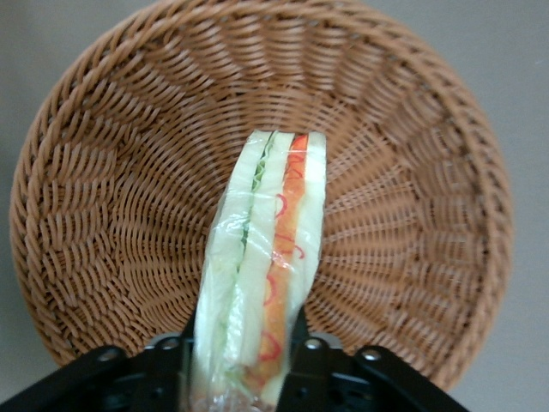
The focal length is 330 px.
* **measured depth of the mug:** not in the image
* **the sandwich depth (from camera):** 14 cm
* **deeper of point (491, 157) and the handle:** not found
